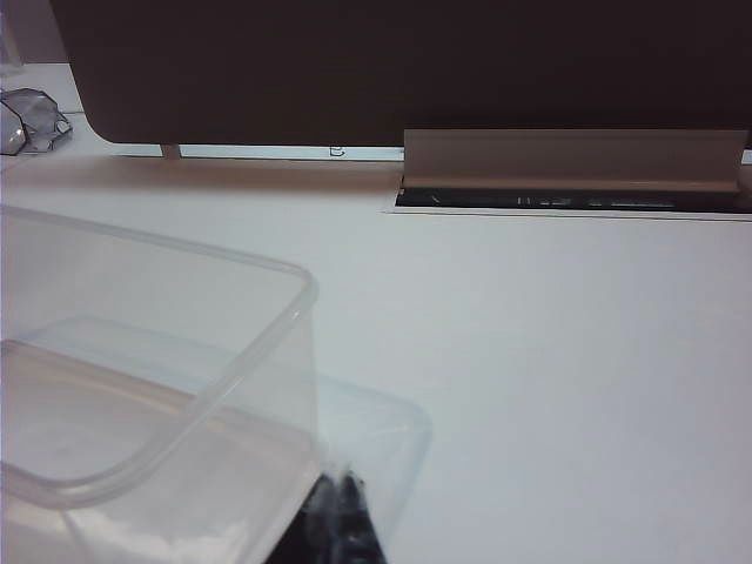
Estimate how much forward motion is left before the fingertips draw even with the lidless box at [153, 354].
Approx. 0.229 metres

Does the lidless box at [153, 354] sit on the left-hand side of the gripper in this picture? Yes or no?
Yes

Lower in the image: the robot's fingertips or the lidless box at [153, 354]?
The robot's fingertips

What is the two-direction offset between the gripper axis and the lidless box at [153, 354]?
0.145 metres left, 0.110 metres down

